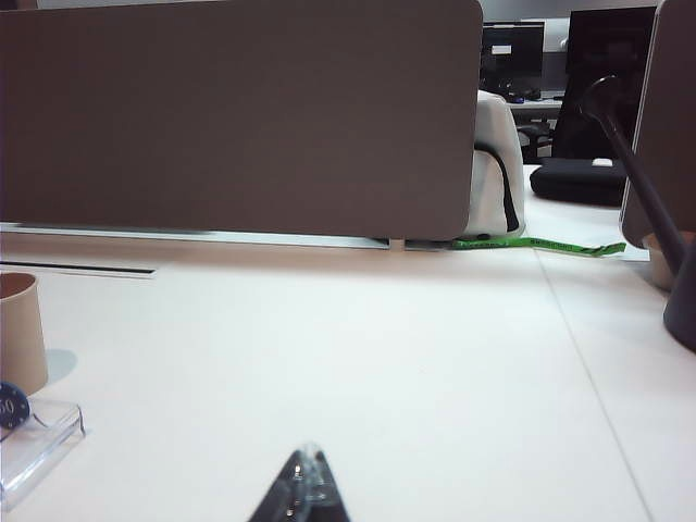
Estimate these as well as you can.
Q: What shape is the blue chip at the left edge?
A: Round
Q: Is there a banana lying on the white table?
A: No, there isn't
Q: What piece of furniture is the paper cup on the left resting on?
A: The white table
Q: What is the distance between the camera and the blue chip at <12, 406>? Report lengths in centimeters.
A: 36.8
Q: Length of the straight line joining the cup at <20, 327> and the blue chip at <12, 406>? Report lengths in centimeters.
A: 7.2
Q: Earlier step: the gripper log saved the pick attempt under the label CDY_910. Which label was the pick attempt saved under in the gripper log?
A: CDY_910
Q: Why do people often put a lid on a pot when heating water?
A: A lid keeps the heat in, so the water boils faster.
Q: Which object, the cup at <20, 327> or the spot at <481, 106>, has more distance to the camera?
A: spot at <481, 106>
